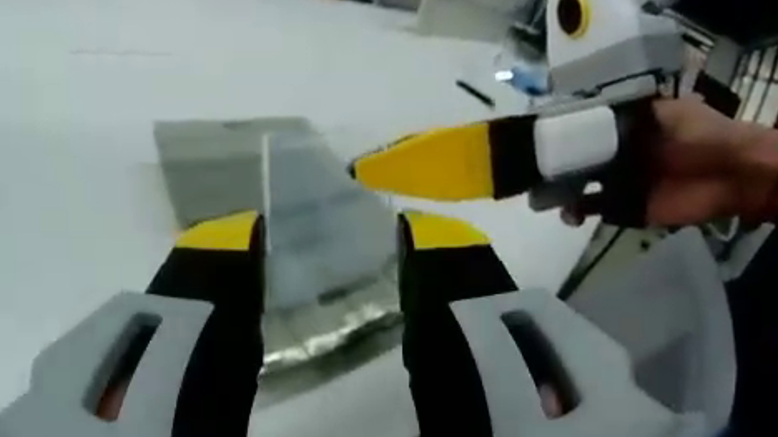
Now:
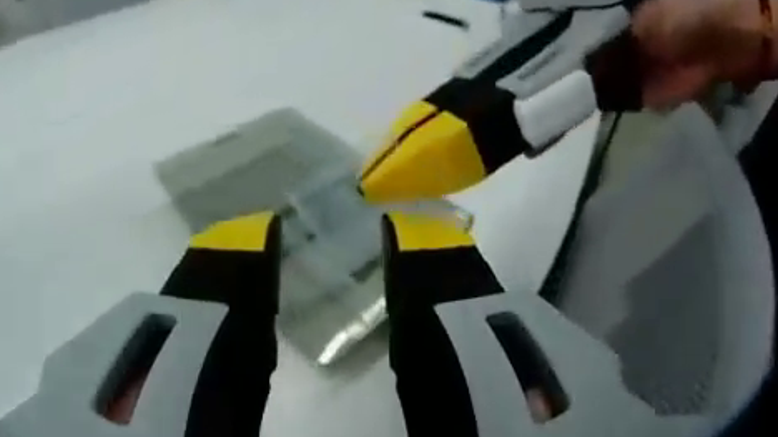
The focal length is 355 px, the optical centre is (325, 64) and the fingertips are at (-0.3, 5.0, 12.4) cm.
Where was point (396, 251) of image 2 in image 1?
[411, 249]
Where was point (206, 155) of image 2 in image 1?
[211, 134]
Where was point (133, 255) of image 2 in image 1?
[109, 203]
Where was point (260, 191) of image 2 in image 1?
[249, 188]
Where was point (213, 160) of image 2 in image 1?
[216, 141]
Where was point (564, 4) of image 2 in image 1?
[594, 82]
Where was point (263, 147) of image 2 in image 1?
[268, 145]
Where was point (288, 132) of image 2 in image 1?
[297, 139]
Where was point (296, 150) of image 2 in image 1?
[300, 158]
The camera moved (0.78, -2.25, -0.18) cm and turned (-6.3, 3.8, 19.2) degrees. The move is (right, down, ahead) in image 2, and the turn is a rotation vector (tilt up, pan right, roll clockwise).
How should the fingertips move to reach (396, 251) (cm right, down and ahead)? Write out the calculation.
Same point in image 1: (411, 249)
Lens distortion: too large to triangulate
Estimated depth ≈ 8.7 cm
Right of the camera ≈ 2.0 cm
Down from the camera ≈ 5.2 cm
Offset = (right, down, depth) - fingertips = (2.0, 5.2, 8.7) - (-0.3, 5.0, 12.4) = (2.3, 0.2, -3.7) cm
Is that point where the fingertips would close? maybe
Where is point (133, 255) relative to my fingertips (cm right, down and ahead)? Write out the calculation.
Same point in image 1: (109, 203)
Lens distortion: too large to triangulate
Estimated depth ≈ 25.0 cm
Right of the camera ≈ -17.2 cm
Down from the camera ≈ 17.2 cm
Offset = (right, down, depth) - fingertips = (-17.2, 17.2, 25.0) - (-0.3, 5.0, 12.4) = (-16.9, 12.2, 12.6) cm
Is that point where the fingertips would close? no
